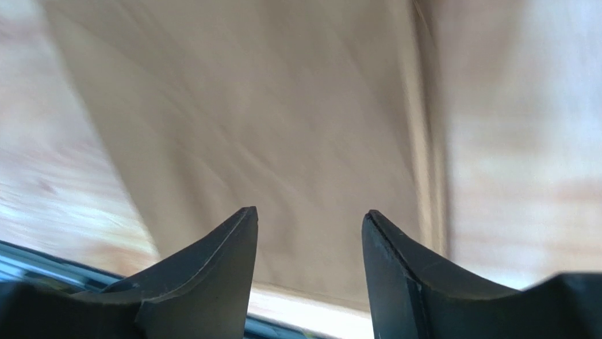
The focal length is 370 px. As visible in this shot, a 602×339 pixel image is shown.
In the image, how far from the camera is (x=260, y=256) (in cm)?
29.3

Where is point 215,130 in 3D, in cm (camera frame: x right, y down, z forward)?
(-5.6, -2.5, 24.5)

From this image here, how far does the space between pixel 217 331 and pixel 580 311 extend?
0.252 ft

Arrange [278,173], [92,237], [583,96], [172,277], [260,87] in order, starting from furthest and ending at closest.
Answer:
[92,237], [278,173], [260,87], [583,96], [172,277]

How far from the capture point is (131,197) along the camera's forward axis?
1.087 feet

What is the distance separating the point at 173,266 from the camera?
88mm

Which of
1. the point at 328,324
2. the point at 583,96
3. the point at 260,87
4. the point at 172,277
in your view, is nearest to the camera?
the point at 172,277

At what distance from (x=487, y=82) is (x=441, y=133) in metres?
0.031

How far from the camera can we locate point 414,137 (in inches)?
7.35

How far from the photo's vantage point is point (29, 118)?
1.120 ft

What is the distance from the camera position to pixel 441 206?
0.654 ft

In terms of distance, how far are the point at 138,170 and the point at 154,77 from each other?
3.69 inches

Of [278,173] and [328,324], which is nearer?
[278,173]

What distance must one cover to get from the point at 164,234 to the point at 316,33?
241mm

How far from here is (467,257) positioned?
208 mm

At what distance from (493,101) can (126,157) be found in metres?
0.269

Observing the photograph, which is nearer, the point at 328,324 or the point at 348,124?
the point at 348,124

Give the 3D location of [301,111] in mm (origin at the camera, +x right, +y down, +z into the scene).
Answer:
(0, -32, 209)

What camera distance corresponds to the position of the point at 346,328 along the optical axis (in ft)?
0.954

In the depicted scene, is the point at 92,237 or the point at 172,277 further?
the point at 92,237

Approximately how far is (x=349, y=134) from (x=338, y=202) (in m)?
0.048

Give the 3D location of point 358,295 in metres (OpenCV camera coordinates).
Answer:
(0.042, 0.091, 0.265)

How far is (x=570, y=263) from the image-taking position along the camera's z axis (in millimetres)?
183
